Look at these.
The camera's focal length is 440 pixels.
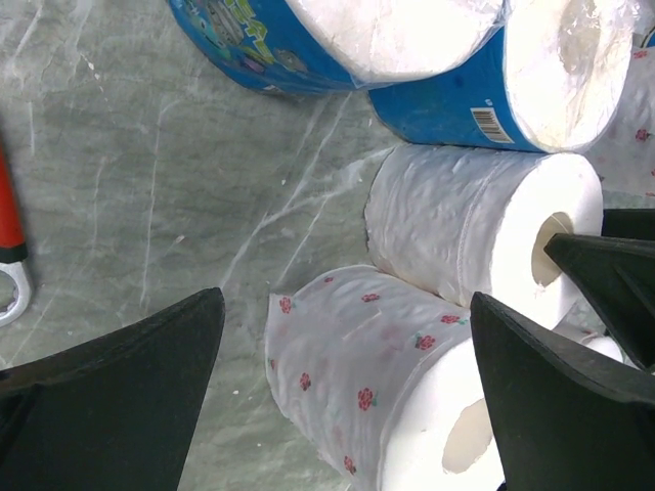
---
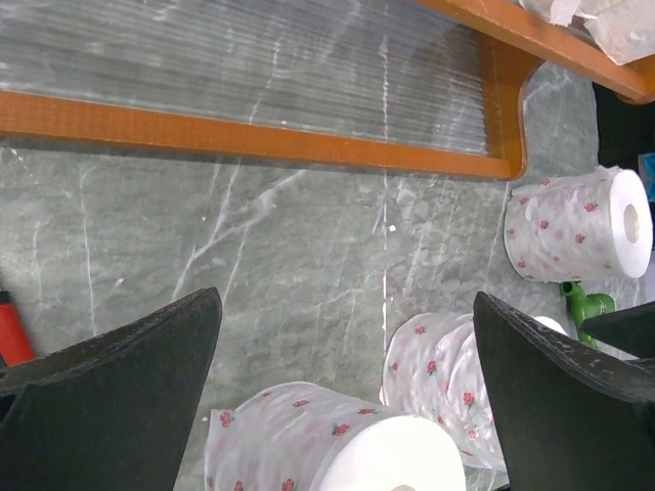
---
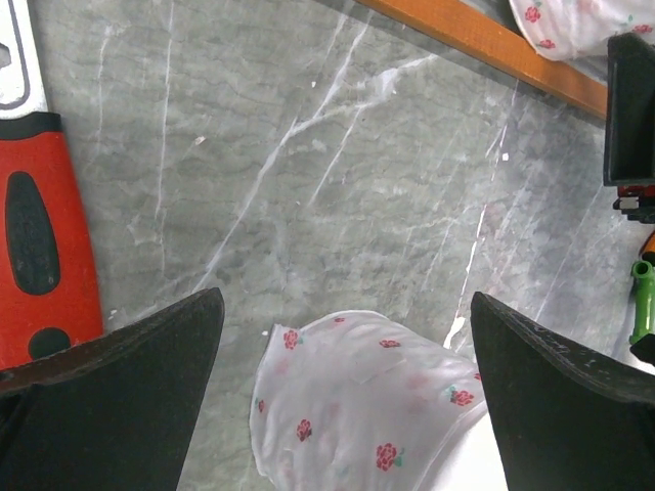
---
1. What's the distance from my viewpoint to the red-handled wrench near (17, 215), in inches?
6
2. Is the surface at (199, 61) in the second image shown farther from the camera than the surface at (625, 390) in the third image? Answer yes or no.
yes
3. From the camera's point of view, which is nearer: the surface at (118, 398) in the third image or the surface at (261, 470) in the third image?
surface at (118, 398) in the third image
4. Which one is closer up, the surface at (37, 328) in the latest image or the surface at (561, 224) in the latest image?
surface at (37, 328) in the latest image
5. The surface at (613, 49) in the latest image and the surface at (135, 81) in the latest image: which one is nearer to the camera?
surface at (135, 81) in the latest image
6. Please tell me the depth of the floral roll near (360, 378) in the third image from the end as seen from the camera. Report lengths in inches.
8
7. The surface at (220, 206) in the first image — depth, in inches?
9
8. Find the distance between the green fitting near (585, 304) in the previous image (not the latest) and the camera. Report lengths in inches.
21
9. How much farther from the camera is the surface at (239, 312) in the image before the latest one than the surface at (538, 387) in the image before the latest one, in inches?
8
